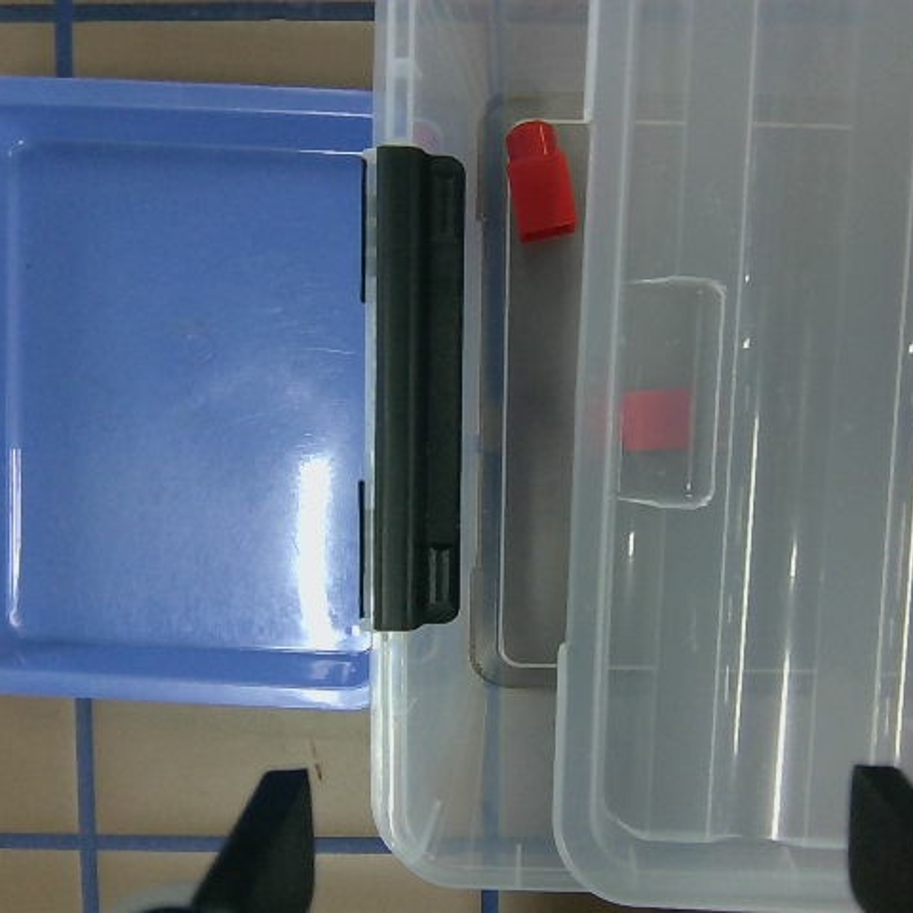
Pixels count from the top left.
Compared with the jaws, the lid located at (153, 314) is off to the left.
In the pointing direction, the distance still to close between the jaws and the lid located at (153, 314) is 34.7 cm.
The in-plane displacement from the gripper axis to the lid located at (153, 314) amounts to 21.8 cm to the left and 10.3 cm up.
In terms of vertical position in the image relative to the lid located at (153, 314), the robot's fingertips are further down.
